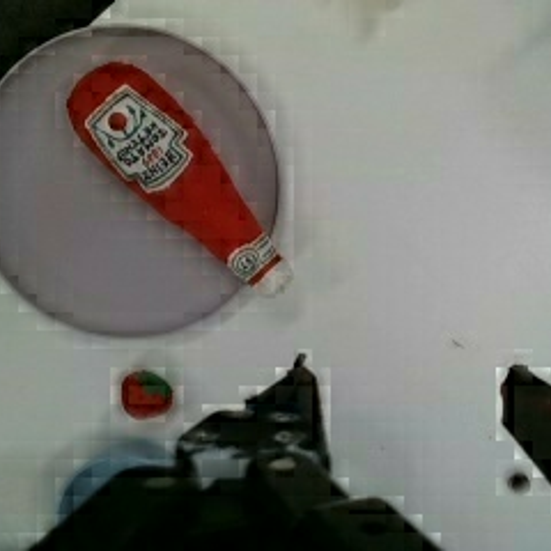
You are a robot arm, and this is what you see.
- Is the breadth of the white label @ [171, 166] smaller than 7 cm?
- yep
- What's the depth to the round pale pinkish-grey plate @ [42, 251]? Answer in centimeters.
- Approximately 58.4 cm.
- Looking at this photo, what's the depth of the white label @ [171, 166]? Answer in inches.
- It's 20.8 in away.
